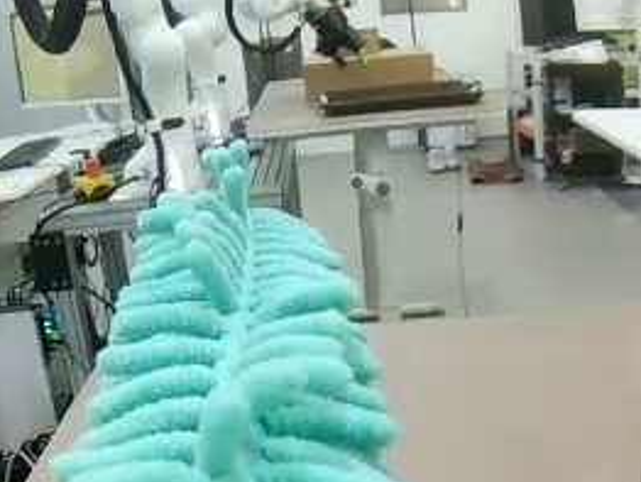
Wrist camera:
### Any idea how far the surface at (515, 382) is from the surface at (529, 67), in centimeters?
~466.4 centimeters

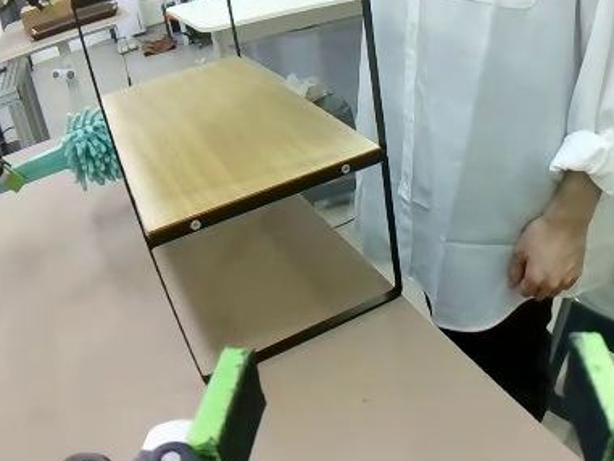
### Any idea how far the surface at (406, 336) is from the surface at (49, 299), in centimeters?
~42.2 centimeters

